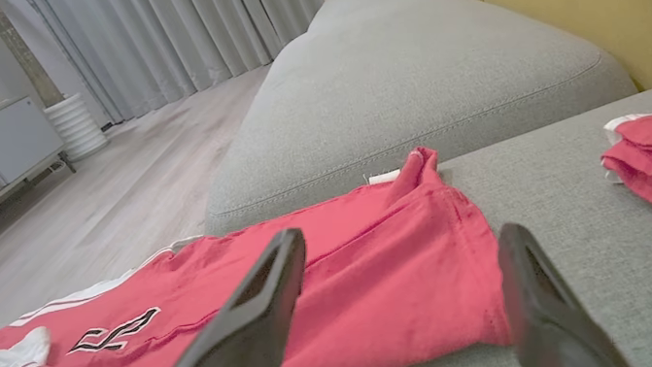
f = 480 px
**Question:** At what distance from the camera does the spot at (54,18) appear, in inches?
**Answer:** About 147.5 in

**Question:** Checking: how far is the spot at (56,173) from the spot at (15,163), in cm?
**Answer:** About 60.5 cm

